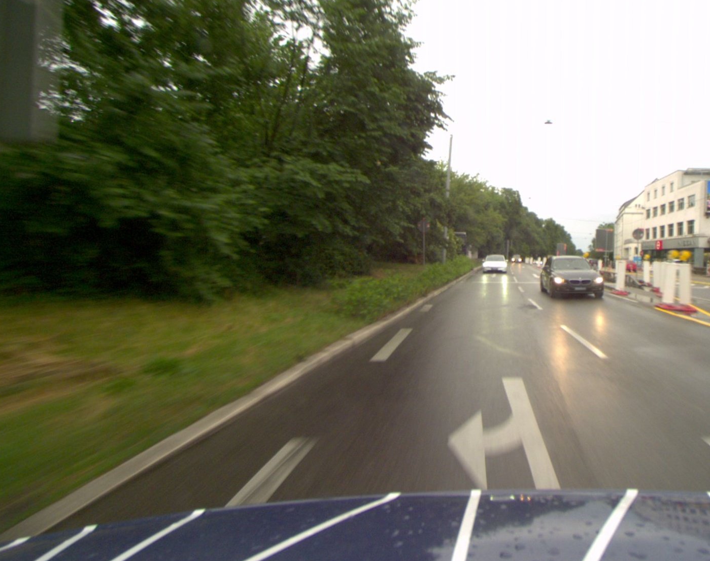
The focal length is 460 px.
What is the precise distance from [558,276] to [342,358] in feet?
33.3

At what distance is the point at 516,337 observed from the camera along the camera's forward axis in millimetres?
8471

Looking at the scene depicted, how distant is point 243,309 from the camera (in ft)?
33.1

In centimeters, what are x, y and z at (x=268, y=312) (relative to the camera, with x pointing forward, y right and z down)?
(1090, -168, 69)

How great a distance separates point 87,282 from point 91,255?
45 centimetres

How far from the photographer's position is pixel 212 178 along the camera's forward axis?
9024 millimetres

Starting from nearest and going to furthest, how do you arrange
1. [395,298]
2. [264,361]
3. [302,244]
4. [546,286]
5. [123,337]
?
[264,361]
[123,337]
[395,298]
[302,244]
[546,286]

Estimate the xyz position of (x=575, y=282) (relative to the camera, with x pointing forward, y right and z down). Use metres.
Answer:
(14.73, 7.66, 0.10)

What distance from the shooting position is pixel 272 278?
1448 cm

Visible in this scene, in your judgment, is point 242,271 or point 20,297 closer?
point 20,297

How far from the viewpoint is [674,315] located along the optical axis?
9820 mm

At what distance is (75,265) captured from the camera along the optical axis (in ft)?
29.2

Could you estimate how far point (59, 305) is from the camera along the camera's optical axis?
929 centimetres

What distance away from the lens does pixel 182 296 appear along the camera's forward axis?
9.47m

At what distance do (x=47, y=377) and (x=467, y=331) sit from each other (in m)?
6.93

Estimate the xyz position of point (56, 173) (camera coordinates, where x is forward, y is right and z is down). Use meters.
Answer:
(7.69, -3.92, -1.51)

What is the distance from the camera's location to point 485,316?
38.3ft

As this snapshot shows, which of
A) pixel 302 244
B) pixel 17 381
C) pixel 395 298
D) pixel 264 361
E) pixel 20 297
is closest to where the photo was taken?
pixel 17 381

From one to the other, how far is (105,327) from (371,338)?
13.5ft

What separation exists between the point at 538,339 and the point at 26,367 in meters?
6.99

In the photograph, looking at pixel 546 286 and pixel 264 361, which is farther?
pixel 546 286

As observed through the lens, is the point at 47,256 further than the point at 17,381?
Yes

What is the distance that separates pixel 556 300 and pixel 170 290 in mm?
10415
